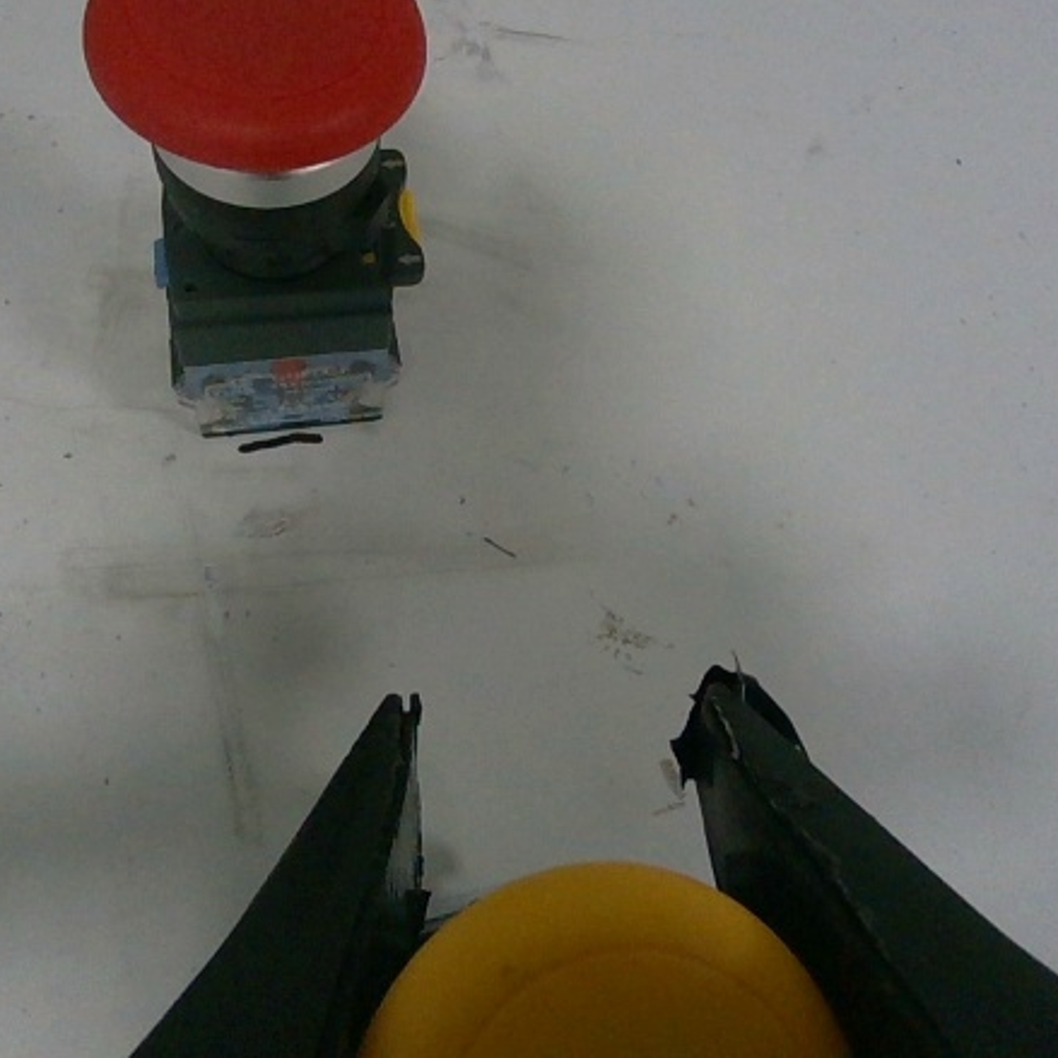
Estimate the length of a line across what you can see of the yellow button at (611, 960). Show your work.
Actual span ≈ 2.9 cm
Endpoints: (410, 960), (798, 960)
Span in pixels = 798 - 410 = 388 px
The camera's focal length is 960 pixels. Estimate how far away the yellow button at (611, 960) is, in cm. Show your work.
Depth = focal length · actual span / span in pixels = 960 · 2.9 / 388 = 7.2 cm
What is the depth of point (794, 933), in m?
0.08
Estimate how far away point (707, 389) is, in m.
0.18
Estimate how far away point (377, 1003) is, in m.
0.07
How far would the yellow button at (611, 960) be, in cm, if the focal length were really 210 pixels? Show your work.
Depth = focal length · actual span / span in pixels = 210 · 2.9 / 388 = 1.6 cm
